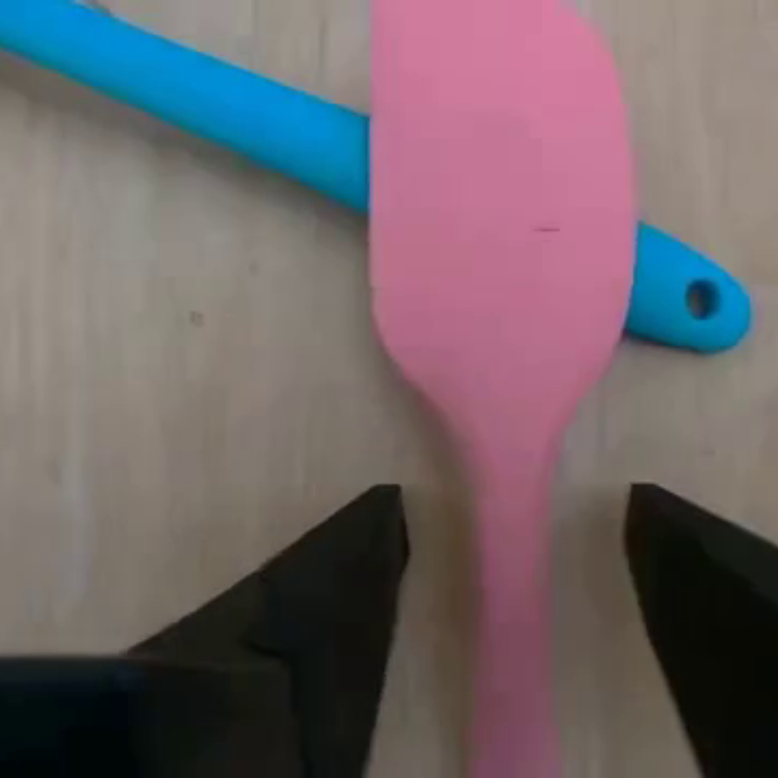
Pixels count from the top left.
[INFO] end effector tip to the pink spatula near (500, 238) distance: 4.5 centimetres
